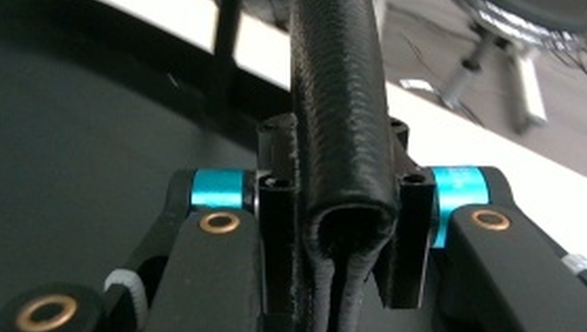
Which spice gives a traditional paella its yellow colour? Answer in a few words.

Saffron

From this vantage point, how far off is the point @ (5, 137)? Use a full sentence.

The photo places the point @ (5, 137) at a depth of 20.1 centimetres.

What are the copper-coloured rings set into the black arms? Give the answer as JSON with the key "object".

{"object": "metal bushings"}

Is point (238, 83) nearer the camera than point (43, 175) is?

No.

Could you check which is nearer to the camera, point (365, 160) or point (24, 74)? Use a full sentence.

The nearer to the camera, of point (365, 160) and point (24, 74), is point (365, 160).

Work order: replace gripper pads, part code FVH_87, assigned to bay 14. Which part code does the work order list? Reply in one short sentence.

The work order lists part code FVH_87.

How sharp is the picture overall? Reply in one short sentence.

The image is rather soft and low in resolution, especially in the background.

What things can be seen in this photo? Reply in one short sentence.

A black gripper with teal cylindrical parts holds a folded black leathery item, with a dark surface, a white edge and some equipment legs and cables behind it.

